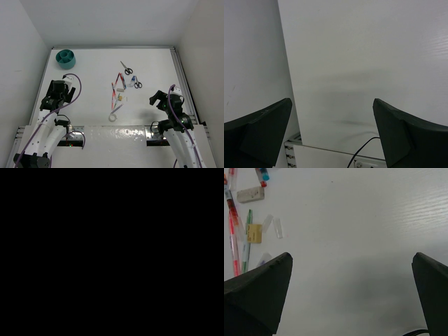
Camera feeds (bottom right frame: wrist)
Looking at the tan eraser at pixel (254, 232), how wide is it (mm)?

25mm

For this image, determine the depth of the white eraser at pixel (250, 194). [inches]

13.4in

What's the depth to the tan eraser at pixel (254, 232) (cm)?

33.5cm

